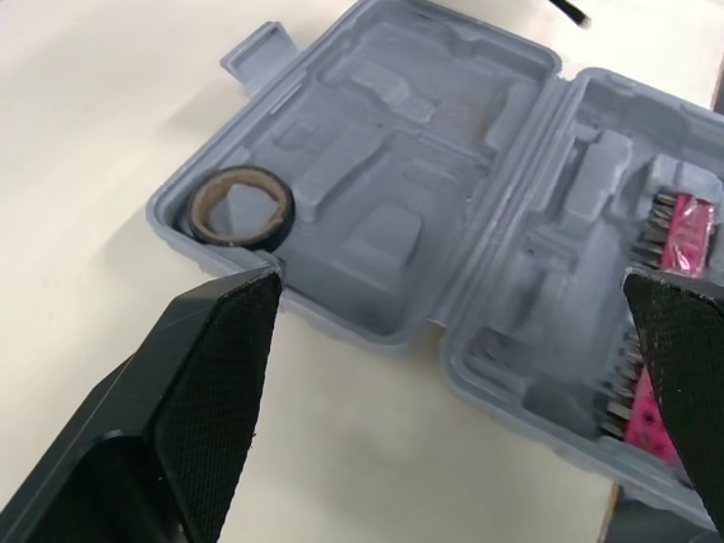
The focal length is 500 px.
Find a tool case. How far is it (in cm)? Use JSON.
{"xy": [474, 189], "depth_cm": 22.8}
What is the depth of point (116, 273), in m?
0.20
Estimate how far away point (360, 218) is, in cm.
21.4
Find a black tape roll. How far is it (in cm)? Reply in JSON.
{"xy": [213, 189], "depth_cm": 21.1}
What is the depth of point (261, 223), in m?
0.20
